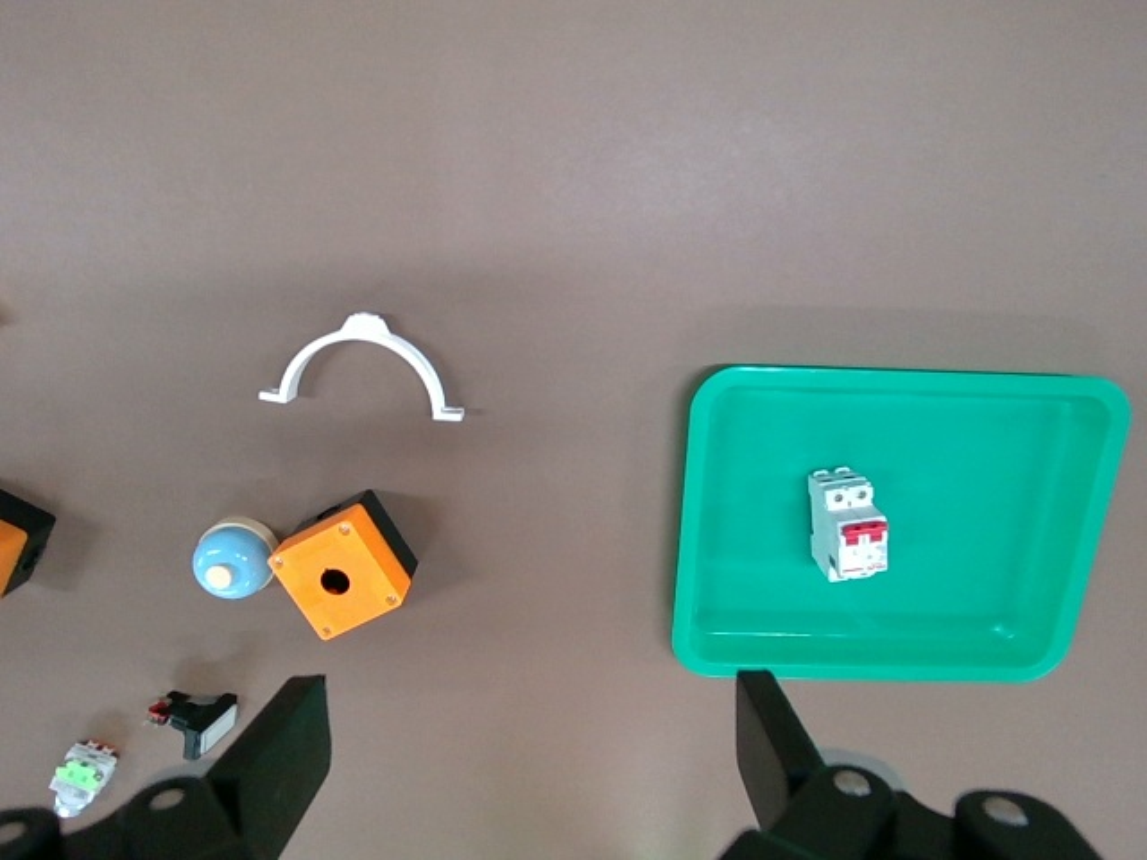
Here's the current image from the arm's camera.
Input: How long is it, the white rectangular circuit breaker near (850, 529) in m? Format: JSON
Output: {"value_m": 0.088}
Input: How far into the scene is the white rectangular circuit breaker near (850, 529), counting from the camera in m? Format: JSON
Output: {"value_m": 0.498}
